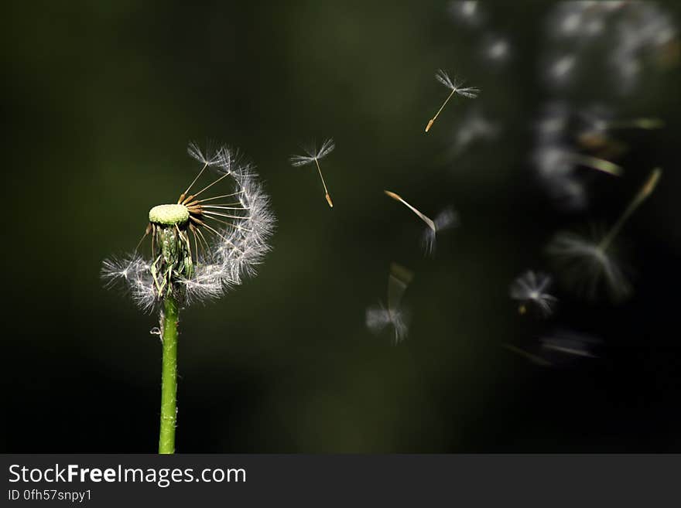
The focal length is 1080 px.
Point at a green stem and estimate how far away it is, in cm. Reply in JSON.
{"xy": [168, 376], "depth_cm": 27.5}
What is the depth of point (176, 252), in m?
0.28
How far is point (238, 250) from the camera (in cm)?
30.8
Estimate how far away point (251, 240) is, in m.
0.31
